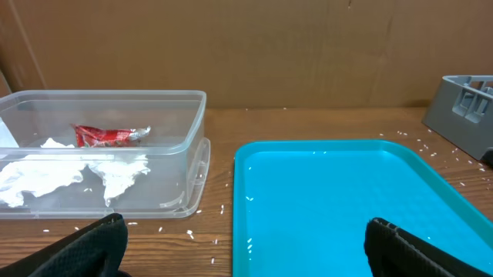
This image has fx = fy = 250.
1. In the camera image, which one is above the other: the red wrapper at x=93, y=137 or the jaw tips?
The red wrapper at x=93, y=137.
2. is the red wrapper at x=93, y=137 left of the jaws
Yes
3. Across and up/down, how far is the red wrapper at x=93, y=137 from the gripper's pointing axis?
Left 25.2 cm / down 10.4 cm.
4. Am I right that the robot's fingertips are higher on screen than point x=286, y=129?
No.
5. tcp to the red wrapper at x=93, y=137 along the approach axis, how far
Approximately 29.5 cm.
